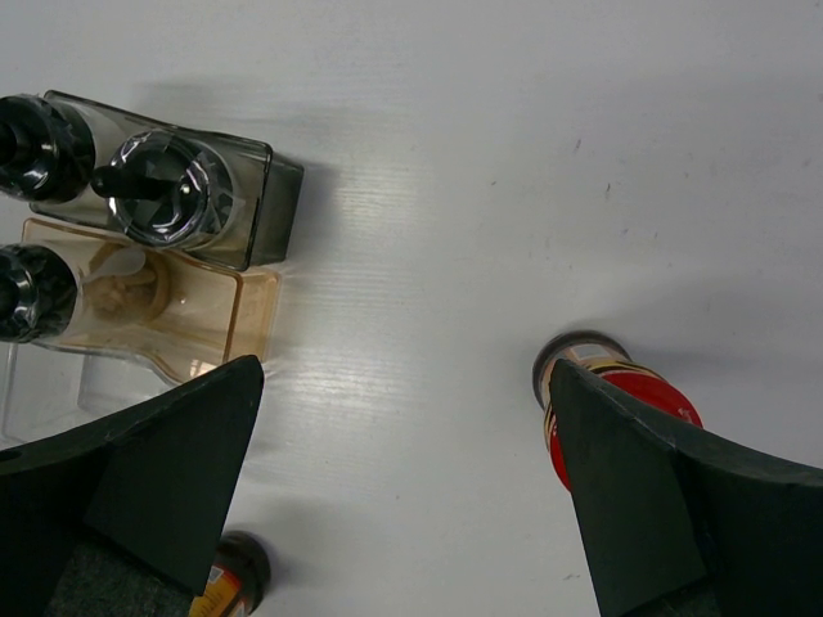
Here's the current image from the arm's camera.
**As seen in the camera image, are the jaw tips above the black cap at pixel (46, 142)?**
No.

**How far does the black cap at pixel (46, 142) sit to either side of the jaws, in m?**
0.198 m left or so.

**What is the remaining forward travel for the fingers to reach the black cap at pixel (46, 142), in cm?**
Roughly 15.7 cm.

